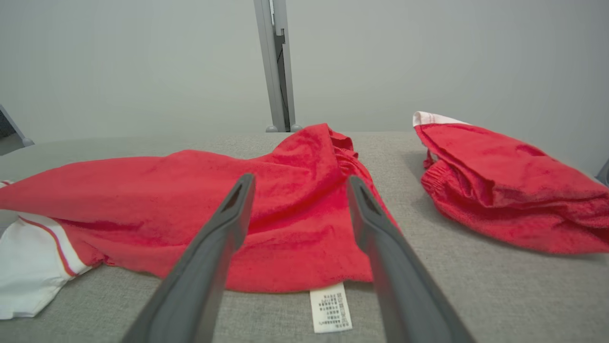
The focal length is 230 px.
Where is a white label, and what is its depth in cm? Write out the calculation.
Position in the image: (330, 307)
Edges: (311, 313), (347, 305)
Apparent size = √((347 − 311)² + (313 − 305)²) = 37 px
Real size ≈ 2.5 cm
Distance from the camera = focal length × real size ÷ apparent size = 230 × 2.5 ÷ 37 = 15.5 cm
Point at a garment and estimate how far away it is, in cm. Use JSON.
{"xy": [190, 190], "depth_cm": 20.8}
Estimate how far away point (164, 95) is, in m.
0.691
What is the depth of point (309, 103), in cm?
67.7
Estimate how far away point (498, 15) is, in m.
0.507
